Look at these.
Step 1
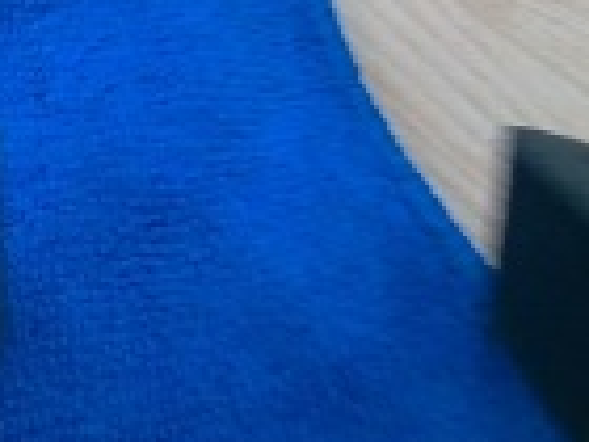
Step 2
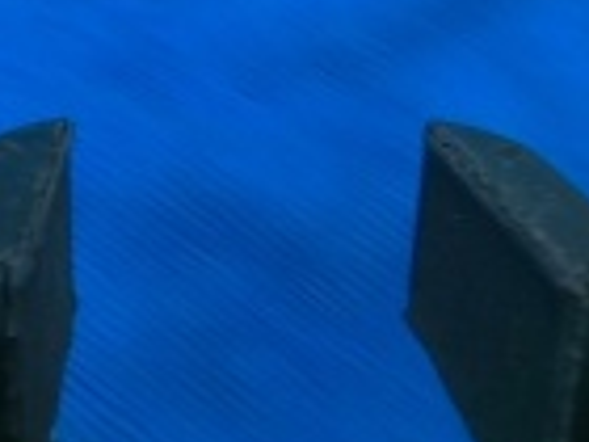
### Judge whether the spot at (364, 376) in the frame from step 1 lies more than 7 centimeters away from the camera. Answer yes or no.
yes

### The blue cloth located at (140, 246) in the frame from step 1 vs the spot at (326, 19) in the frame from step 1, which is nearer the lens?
Going with the blue cloth located at (140, 246) in the frame from step 1.

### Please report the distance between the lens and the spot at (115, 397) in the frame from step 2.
Maybe 15.6 centimeters.

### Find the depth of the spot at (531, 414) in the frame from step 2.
8.1 centimeters from the camera.

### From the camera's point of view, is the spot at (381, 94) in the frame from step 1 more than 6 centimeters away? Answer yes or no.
yes

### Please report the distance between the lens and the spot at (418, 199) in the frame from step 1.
14.0 centimeters or so.

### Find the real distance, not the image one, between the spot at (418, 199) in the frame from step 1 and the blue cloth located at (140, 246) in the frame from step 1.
Straight line: 4.2 centimeters.

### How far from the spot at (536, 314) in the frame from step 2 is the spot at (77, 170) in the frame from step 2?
I'd say 11.1 centimeters.

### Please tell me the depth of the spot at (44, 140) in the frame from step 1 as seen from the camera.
It's 13.2 centimeters away.

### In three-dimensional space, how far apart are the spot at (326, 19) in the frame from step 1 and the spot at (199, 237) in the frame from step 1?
5.2 centimeters or so.

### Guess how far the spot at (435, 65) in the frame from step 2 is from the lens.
Maybe 18.7 centimeters.

